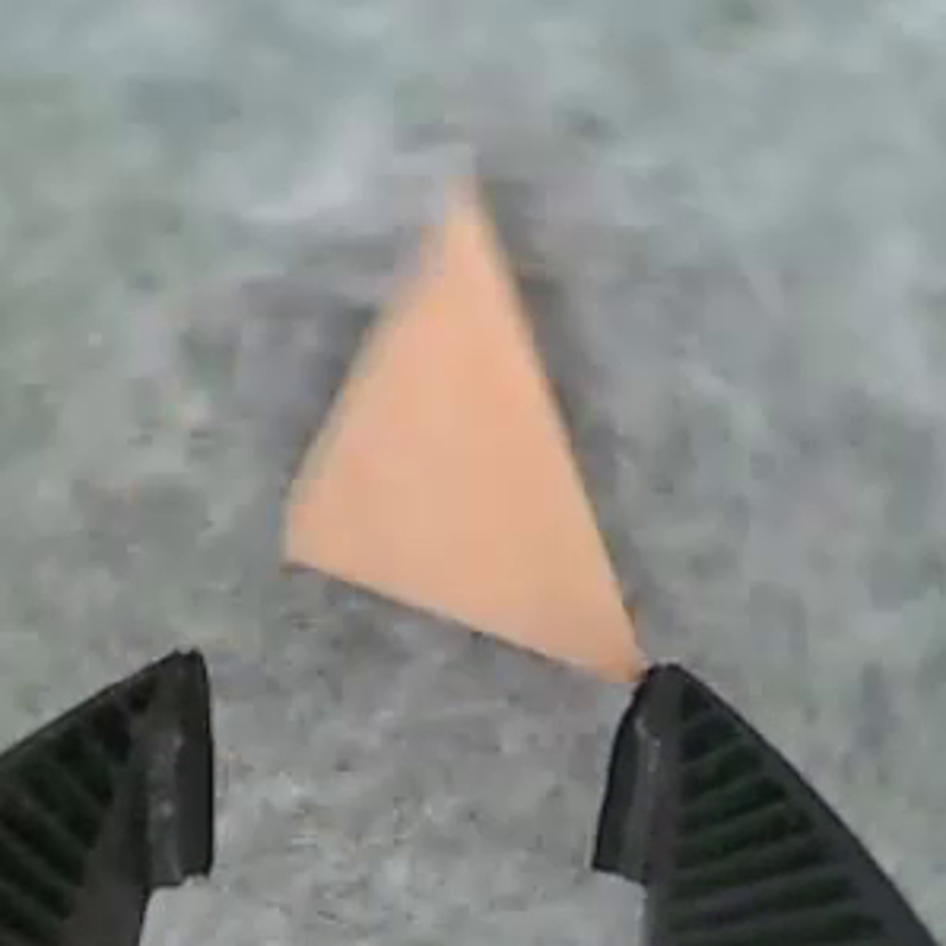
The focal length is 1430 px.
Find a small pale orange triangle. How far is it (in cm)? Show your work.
Position in the image: (458, 465)
Edge pixels: (288, 517), (562, 425)
Size in pixels = sqrt((562 - 288)^2 + (517 - 425)^2) = 289 px
Physical size: about 2.6 cm
Distance = focal length * physical size / size in pixels = 1430 * 2.6 / 289 = 12.9 cm
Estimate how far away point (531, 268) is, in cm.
12.0
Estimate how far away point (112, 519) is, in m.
0.132
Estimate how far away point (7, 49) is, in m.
0.116
